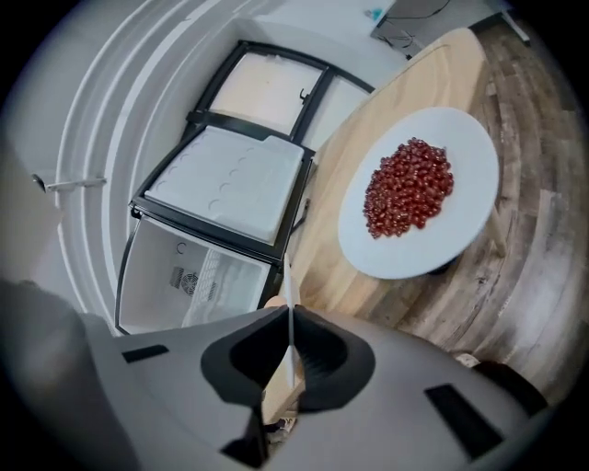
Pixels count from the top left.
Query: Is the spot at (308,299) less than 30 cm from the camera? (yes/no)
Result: yes
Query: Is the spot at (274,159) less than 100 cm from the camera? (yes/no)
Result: yes
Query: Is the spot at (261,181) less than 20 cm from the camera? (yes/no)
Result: no
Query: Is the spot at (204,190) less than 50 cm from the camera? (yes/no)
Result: yes
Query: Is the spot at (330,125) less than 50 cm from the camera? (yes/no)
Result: no
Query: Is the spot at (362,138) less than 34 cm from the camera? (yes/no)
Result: yes
